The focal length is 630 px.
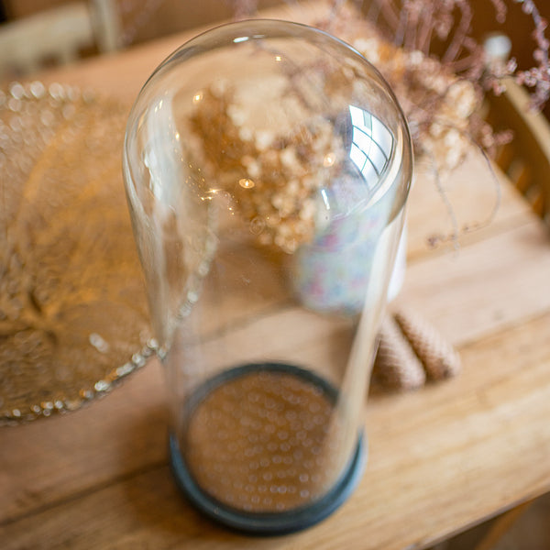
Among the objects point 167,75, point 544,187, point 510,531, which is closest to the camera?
point 167,75

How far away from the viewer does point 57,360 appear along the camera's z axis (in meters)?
0.55

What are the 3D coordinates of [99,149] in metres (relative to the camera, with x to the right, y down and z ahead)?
(-0.20, -0.14, 0.70)

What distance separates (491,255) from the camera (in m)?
0.73

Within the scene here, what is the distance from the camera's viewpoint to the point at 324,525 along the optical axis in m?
0.54

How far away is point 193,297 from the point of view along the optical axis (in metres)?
0.53

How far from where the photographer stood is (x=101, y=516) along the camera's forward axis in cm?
55

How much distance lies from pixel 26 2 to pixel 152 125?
1371 millimetres

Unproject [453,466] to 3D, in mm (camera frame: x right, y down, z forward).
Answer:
(164, 176, 580)

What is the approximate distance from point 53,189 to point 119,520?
0.36 m

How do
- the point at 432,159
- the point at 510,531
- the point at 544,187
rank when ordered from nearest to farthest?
the point at 432,159, the point at 544,187, the point at 510,531

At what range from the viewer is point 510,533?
3.53 feet

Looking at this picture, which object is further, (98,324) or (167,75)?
(98,324)

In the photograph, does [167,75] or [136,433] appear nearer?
[167,75]

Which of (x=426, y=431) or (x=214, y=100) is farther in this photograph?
(x=426, y=431)

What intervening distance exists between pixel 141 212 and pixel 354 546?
13.1 inches

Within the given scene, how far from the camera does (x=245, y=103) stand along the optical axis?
20.2 inches

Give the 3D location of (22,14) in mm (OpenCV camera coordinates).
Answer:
(-628, -648, 1562)

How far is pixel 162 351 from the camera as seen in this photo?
1.76ft

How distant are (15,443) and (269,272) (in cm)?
30

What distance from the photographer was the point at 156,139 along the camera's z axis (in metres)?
0.41

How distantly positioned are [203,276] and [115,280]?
126 mm

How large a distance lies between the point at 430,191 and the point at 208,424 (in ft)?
1.32
